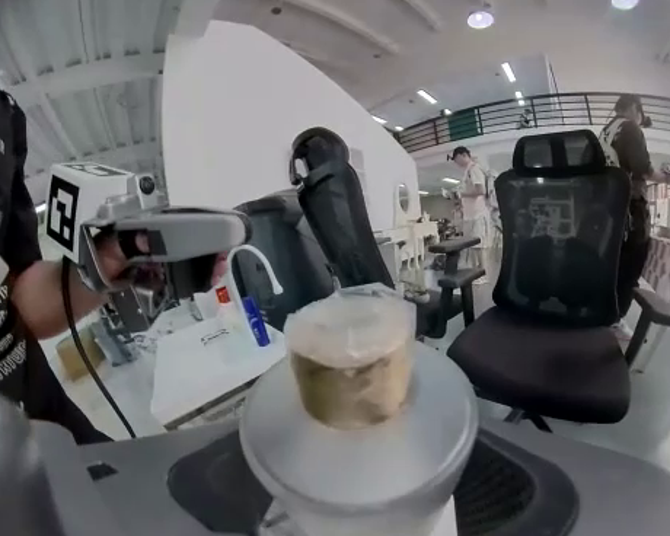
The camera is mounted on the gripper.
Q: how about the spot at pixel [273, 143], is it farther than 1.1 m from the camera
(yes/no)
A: yes
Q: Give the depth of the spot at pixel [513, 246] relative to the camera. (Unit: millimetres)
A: 714 mm.
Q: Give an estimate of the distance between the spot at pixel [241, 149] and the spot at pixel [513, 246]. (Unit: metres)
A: Estimated: 2.425 m.
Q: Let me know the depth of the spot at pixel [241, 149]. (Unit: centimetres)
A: 210.8 cm from the camera.
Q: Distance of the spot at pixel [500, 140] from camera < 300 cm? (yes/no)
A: no
